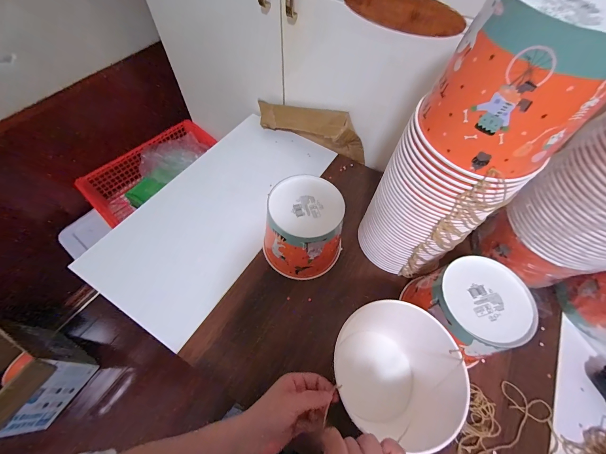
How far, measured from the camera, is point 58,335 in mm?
1032

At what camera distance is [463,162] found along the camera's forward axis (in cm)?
28.9

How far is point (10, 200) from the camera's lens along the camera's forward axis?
74.7 cm

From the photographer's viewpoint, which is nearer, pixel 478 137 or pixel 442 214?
pixel 478 137

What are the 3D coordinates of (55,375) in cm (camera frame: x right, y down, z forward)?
(-77.5, 46.5, 83.0)

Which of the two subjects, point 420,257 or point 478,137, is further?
point 420,257

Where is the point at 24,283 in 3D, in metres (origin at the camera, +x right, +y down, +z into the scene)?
(-0.967, 0.197, 0.919)

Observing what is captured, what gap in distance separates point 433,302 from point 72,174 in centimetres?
111.1

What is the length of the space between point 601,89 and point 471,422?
0.461m

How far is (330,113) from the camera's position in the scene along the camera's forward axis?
2.028ft

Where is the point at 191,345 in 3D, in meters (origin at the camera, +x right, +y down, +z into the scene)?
(-0.188, 0.200, 0.446)

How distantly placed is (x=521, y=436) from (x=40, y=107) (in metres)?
1.194

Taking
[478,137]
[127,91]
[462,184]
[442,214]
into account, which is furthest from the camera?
[127,91]

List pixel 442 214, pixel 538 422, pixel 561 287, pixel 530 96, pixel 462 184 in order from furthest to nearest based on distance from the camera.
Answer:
1. pixel 561 287
2. pixel 538 422
3. pixel 442 214
4. pixel 462 184
5. pixel 530 96

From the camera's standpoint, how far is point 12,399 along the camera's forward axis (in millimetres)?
739

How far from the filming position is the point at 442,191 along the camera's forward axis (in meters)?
0.335

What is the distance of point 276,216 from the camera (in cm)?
43.9

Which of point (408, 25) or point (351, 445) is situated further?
point (408, 25)

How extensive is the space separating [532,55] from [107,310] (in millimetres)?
1478

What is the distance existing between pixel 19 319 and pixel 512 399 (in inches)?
57.37

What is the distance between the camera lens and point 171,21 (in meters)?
0.880

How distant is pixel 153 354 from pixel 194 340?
1.106m

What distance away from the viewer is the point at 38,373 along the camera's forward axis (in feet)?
2.568
